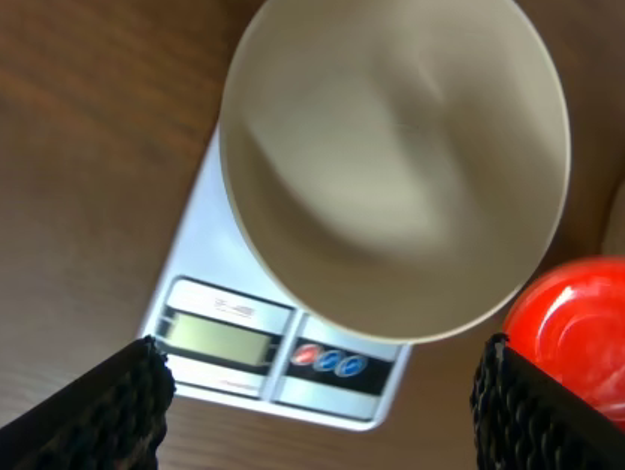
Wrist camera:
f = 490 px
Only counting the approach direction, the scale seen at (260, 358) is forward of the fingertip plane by 13 centimeters.
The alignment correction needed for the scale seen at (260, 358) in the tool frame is 4 centimeters to the left and 12 centimeters down.
